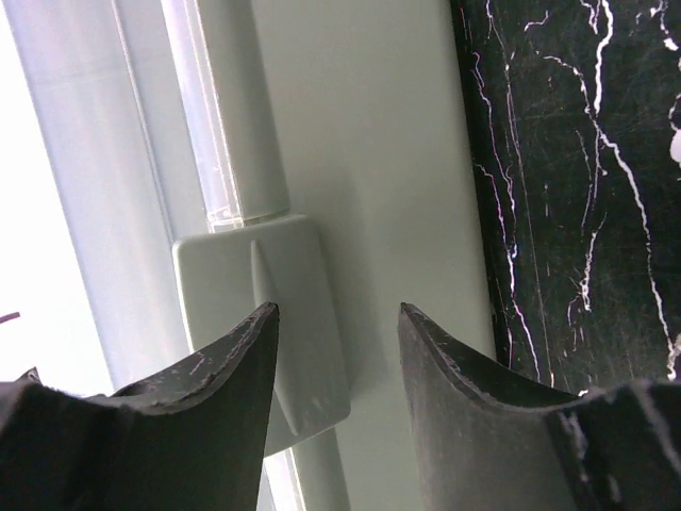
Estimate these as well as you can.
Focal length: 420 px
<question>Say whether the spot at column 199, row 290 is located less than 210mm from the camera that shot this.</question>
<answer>yes</answer>
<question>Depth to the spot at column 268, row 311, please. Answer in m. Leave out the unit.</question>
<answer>0.131</answer>
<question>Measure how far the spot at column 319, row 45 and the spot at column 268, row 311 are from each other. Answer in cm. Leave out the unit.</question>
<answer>10.9</answer>
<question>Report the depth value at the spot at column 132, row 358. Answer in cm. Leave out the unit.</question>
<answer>20.1</answer>
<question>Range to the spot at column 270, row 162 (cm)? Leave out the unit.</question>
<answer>16.6</answer>
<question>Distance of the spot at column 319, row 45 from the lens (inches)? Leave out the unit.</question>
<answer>6.5</answer>
